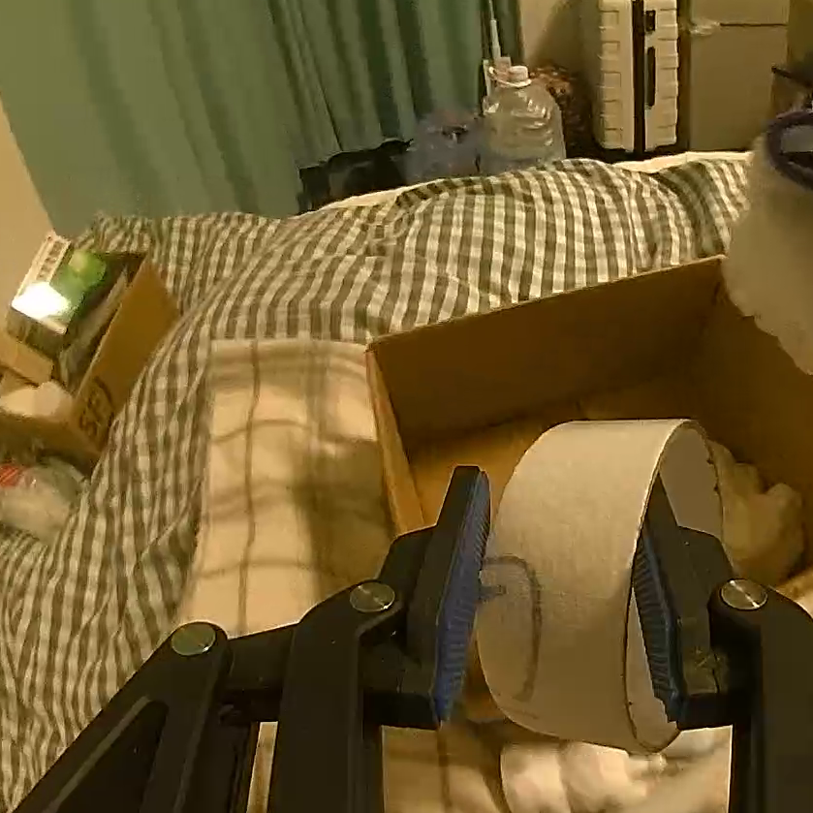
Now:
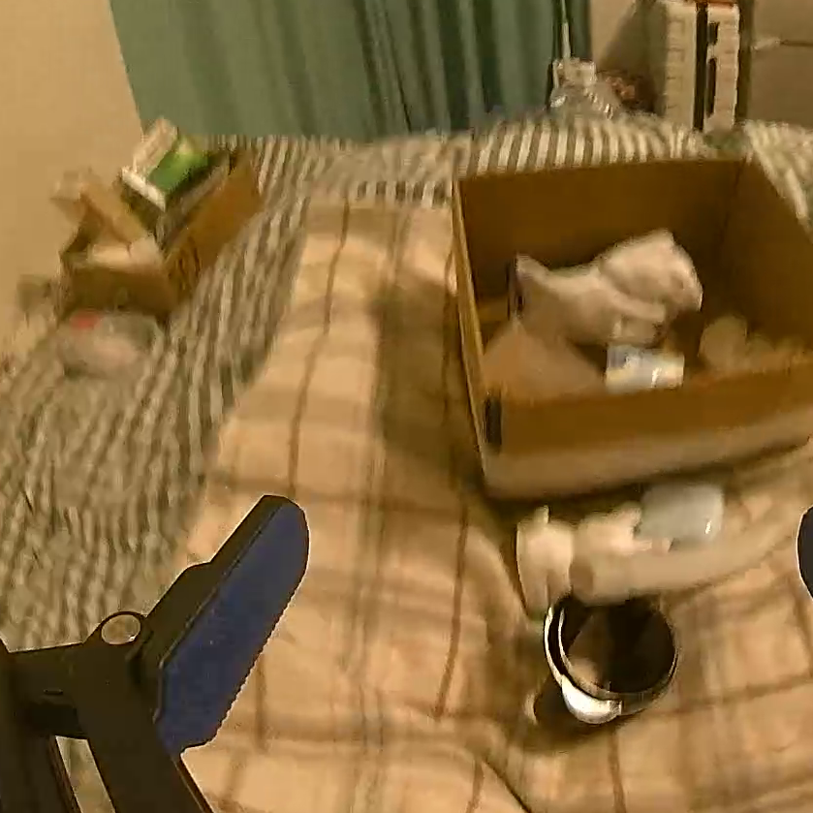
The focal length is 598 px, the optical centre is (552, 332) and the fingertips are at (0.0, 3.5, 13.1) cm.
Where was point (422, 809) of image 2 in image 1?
out of view
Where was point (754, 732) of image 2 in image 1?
out of view
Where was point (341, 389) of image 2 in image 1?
[280, 607]
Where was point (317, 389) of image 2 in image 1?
[254, 609]
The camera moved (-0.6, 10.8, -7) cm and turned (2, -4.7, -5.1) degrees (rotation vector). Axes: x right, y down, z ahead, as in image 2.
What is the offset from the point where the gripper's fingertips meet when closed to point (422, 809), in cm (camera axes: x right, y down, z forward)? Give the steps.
In image 1: out of view, so can't triangulate
Estimated depth ~ 16.5 cm
Right of the camera ~ -4.8 cm
Down from the camera ~ 17.7 cm
Offset = (right, down, depth) - fingertips = (-4.8, 17.7, 16.5) - (0.0, 3.5, 13.1) = (-4.8, 14.2, 3.4) cm
Between the fingers? no
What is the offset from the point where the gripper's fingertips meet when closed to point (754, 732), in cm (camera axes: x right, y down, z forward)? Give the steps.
In image 1: out of view, so can't triangulate
Estimated depth ~ 19.2 cm
Right of the camera ~ 8.2 cm
Down from the camera ~ 16.2 cm
Offset = (right, down, depth) - fingertips = (8.2, 16.2, 19.2) - (0.0, 3.5, 13.1) = (8.2, 12.7, 6.1) cm
Between the fingers? no
